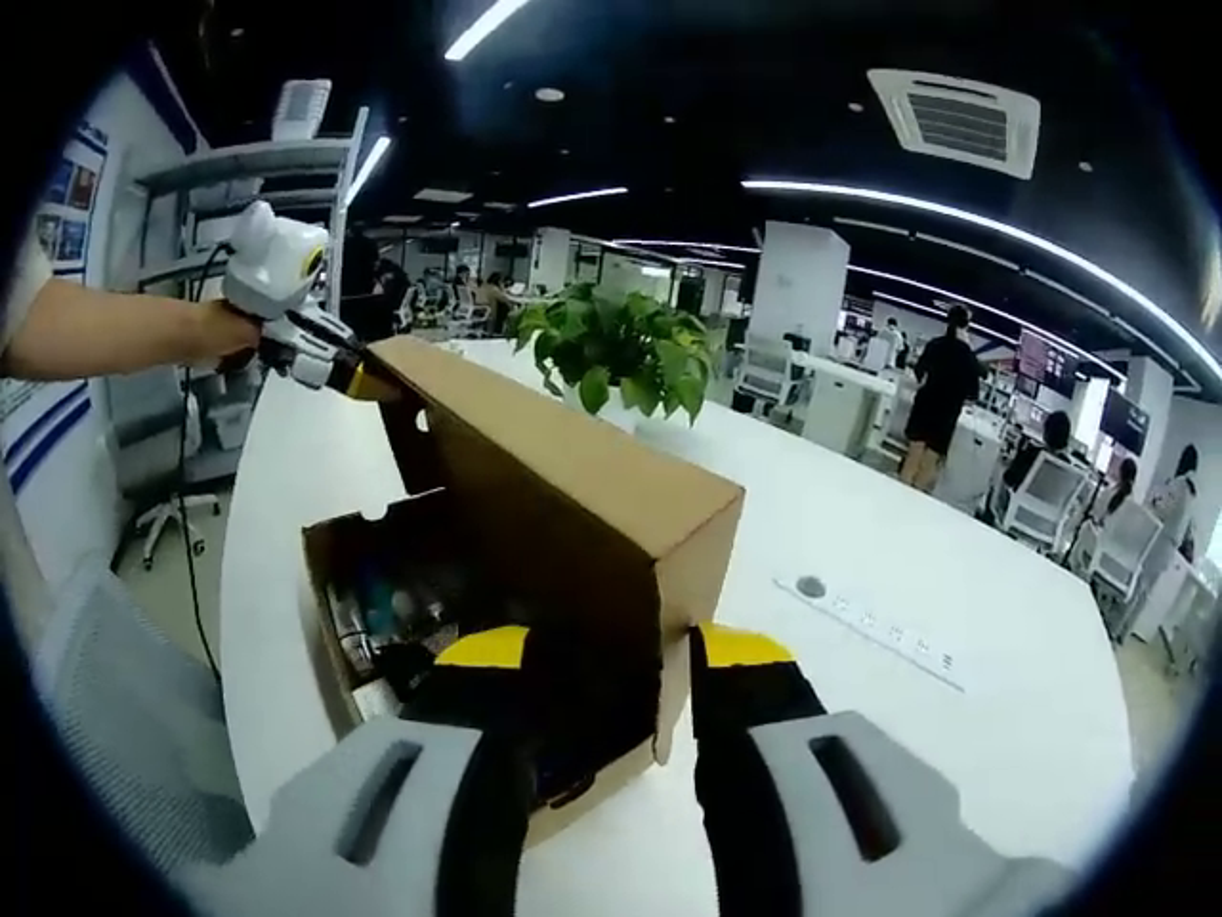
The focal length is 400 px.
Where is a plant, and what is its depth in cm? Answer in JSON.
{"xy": [642, 348], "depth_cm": 63.0}
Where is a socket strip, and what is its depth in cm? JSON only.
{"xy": [923, 654], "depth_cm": 31.3}
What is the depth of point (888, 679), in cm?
28.8
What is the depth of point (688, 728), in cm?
25.5
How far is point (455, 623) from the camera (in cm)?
27.5
